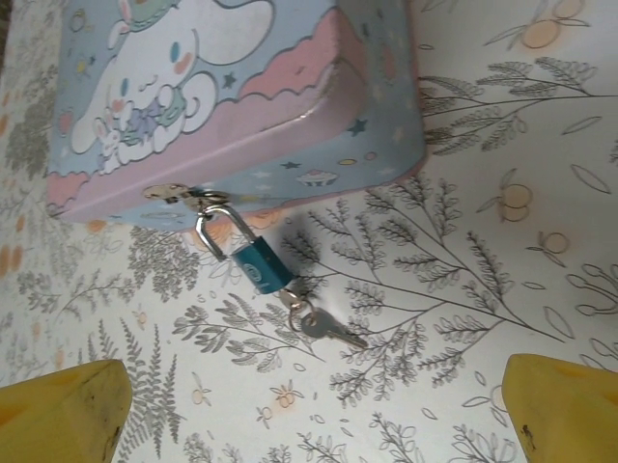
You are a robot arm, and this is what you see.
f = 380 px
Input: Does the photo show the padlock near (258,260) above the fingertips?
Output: yes
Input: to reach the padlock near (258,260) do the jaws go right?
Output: no
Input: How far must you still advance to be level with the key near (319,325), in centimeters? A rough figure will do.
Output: 7 cm
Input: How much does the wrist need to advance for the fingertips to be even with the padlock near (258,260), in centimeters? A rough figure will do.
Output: 7 cm
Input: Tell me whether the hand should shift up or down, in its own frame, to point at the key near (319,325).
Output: down
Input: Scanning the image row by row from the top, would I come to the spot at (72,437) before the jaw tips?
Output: no
